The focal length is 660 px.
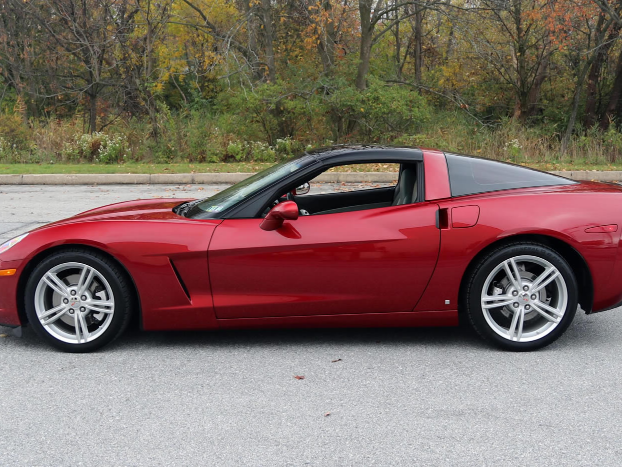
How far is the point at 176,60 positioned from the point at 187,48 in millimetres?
5041

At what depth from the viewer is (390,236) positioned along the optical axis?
410 cm

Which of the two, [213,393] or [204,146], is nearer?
[213,393]

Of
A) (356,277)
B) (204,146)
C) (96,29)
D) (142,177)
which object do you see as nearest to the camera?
(356,277)

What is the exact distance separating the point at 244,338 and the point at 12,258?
158 centimetres

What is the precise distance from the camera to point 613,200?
4289 mm

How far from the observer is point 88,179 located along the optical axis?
14614 millimetres

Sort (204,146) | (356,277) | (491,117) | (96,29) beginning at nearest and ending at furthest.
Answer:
(356,277) < (204,146) < (96,29) < (491,117)

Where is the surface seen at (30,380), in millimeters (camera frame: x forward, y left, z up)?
(3826, 1618, -846)

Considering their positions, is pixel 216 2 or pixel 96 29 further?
pixel 216 2

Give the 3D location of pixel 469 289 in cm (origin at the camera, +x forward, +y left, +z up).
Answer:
(416, -100, -35)

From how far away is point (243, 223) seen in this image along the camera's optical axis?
13.7 ft

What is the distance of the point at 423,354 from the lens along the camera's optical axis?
13.9ft

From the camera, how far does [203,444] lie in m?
3.05

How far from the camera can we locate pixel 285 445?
3.04 m

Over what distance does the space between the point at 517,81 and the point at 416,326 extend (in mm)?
23131

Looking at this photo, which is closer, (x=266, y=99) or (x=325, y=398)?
(x=325, y=398)

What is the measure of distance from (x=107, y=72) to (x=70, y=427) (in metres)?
21.4

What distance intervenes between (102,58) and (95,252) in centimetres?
1948

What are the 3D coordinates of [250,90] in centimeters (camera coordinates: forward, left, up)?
(1935, 177, 417)

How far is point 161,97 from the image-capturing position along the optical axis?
94.1ft

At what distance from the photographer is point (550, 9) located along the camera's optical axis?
20.4 metres

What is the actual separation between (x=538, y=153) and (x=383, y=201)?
13.1 meters
